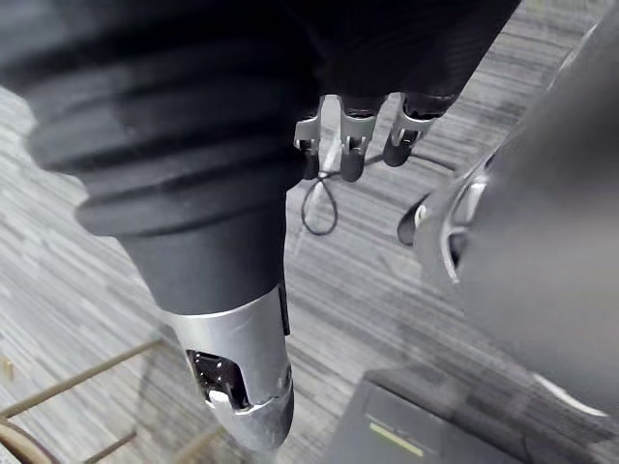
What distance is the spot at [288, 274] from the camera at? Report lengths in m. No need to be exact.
Maybe 0.72 m.
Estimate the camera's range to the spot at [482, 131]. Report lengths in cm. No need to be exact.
Estimated at 53 cm.
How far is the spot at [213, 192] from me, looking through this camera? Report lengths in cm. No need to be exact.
Approximately 5 cm.
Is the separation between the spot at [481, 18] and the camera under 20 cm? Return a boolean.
True
